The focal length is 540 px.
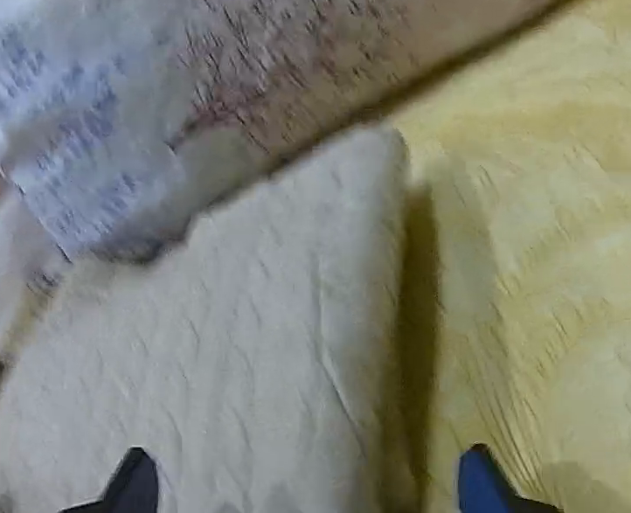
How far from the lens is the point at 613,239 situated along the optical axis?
149 millimetres

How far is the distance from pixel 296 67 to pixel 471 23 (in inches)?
3.35

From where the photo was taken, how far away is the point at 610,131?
170 mm

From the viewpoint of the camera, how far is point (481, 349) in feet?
0.528

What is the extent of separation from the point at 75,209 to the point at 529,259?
0.888 ft

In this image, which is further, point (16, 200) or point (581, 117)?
point (16, 200)

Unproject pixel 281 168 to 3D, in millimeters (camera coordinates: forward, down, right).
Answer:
(307, -51, -19)

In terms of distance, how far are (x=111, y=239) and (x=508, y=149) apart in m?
0.245

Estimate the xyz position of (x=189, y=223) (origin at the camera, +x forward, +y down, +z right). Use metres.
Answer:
(0.328, -0.022, -0.078)

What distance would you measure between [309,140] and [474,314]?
0.506 feet

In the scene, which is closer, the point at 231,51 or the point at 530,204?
the point at 530,204

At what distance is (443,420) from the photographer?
0.510 ft

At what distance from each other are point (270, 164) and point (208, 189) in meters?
0.038

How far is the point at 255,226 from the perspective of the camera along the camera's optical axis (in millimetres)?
217

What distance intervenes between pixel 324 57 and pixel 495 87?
79 millimetres

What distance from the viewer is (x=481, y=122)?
0.218 meters

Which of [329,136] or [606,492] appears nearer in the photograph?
[606,492]

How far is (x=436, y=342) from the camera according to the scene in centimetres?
17.4

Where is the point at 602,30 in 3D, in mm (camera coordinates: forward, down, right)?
(199, -104, 125)

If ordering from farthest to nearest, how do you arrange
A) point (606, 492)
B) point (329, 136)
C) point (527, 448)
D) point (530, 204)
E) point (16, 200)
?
1. point (16, 200)
2. point (329, 136)
3. point (530, 204)
4. point (527, 448)
5. point (606, 492)

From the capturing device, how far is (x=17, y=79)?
0.880 ft

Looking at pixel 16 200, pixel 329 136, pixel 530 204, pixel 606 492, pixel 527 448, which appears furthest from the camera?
pixel 16 200

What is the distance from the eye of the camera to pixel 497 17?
0.226 m
